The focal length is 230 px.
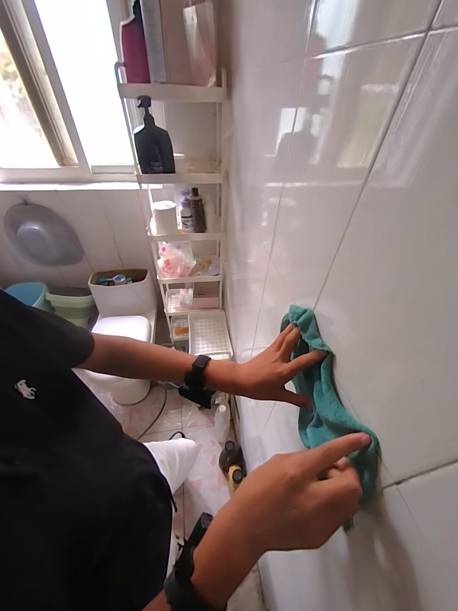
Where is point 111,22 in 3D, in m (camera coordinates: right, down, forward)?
(-0.487, -1.169, 0.948)

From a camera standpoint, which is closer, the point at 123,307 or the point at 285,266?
the point at 285,266

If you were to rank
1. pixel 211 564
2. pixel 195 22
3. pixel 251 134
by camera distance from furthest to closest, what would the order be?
pixel 251 134 → pixel 195 22 → pixel 211 564

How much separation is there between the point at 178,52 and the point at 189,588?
1.249 meters

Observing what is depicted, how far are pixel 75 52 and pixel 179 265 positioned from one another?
1.143 meters

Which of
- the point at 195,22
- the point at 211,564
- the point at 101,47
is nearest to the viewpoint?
the point at 211,564

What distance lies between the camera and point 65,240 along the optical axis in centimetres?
129.7

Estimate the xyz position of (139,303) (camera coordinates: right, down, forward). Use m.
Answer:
(-0.560, -0.010, 1.427)

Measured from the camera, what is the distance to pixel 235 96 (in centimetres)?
75.8

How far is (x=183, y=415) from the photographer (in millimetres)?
1376

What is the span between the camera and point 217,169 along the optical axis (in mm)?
953

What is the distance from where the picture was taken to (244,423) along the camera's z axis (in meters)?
1.133

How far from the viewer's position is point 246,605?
0.876m

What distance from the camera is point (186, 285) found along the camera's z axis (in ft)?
4.595

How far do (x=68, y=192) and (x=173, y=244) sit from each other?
683 mm

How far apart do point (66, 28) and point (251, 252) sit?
133.5 centimetres

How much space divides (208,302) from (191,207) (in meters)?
0.502

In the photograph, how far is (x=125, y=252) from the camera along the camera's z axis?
1.497 m

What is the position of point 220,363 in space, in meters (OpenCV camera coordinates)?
(-0.016, 0.104, 0.413)

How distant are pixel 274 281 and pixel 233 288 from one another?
0.234 meters

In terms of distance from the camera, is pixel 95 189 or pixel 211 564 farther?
pixel 95 189

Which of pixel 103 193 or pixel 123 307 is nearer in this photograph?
pixel 103 193

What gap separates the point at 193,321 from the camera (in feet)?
4.118
